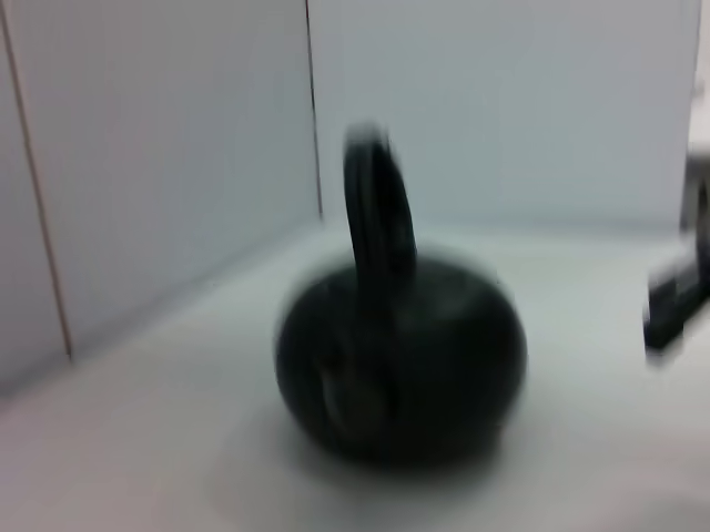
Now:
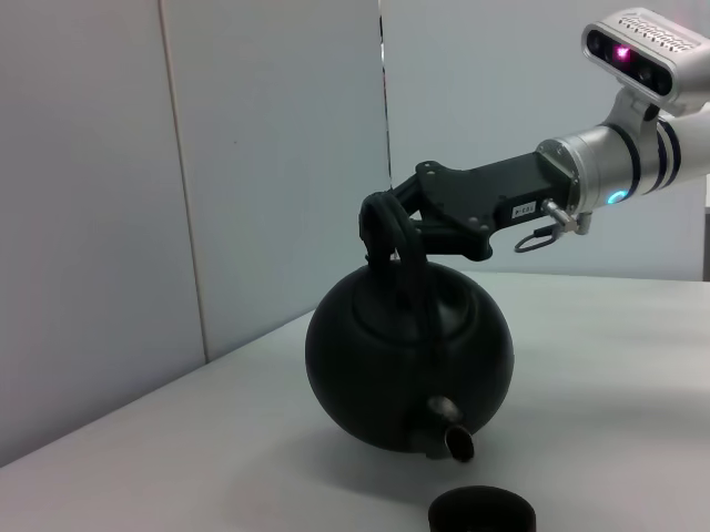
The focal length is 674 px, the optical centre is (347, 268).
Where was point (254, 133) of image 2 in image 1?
[128, 26]
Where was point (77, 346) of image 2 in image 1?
out of view
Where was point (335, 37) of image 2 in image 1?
out of view
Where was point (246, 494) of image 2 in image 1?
out of view
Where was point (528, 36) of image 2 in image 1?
out of view
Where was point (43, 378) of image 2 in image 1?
out of view
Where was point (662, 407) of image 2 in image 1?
[697, 411]
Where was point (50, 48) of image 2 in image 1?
out of view
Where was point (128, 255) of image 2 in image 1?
out of view
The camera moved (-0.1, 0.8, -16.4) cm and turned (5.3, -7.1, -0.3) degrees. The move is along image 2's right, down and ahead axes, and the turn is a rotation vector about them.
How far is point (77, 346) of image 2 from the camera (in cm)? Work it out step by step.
Match in image 1: out of view, so can't triangulate
Depth by eye ≈ 54.0 cm
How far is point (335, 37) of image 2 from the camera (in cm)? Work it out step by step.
Match in image 1: out of view, so can't triangulate
Depth by eye ≈ 82.0 cm
